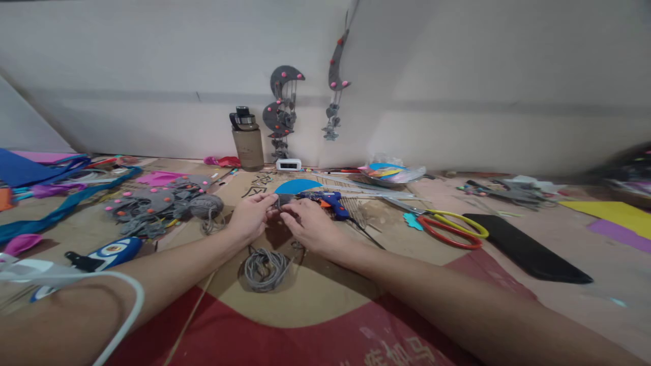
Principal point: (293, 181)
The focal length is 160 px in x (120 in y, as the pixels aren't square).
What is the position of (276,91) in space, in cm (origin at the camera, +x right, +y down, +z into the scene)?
(-4.3, -30.0, 40.5)

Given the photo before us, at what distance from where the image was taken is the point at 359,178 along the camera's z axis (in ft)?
1.70

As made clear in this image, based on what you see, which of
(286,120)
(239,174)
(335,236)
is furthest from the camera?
(239,174)

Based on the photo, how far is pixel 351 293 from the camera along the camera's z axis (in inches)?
8.44

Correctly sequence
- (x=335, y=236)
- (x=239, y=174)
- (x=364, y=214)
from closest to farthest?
1. (x=335, y=236)
2. (x=364, y=214)
3. (x=239, y=174)

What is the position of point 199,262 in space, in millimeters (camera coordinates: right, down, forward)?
(-120, 137, 205)

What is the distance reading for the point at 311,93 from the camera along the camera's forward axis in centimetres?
42.3

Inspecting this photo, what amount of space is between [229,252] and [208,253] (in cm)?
3.2

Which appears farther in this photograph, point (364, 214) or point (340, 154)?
point (340, 154)

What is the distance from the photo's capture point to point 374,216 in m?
0.36

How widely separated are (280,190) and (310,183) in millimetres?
63

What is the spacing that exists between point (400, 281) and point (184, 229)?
360 millimetres

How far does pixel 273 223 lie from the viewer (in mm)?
320

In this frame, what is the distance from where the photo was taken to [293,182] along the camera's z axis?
0.32 meters

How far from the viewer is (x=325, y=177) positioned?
1.713ft

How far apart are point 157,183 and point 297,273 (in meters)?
0.48

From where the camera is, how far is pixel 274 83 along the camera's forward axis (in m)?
0.40

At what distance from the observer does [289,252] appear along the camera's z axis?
0.26m

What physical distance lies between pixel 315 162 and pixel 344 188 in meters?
0.18

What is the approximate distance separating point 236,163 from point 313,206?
0.41 metres

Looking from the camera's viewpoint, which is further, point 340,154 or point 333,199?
point 340,154

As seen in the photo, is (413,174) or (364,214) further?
(413,174)

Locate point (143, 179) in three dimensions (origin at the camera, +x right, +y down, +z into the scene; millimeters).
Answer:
(-439, -8, 469)
